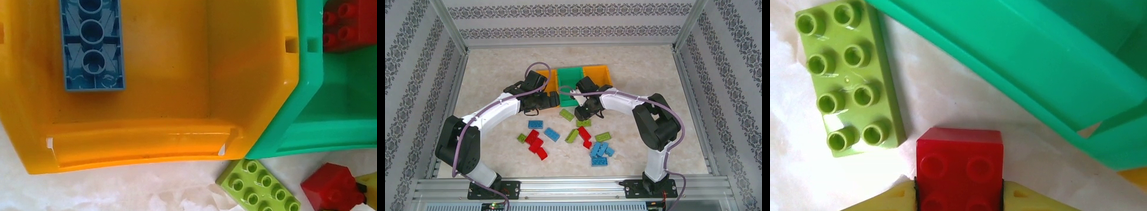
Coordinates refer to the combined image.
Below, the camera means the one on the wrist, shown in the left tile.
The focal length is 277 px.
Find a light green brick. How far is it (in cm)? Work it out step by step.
Pixel: (260, 195)
Edges: (245, 210), (275, 178)
Apparent size = √((275 - 245)² + (210 - 178)²) = 44 px
Physical size ≈ 3.2 cm
Distance = focal length · physical size / apparent size = 277 · 3.2 / 44 = 20.1 cm
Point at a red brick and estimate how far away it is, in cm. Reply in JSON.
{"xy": [353, 13], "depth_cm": 19.0}
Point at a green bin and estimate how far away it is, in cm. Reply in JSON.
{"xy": [323, 121], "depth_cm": 16.4}
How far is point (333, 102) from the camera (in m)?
0.220
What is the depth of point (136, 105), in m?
0.176
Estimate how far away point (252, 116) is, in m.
0.144
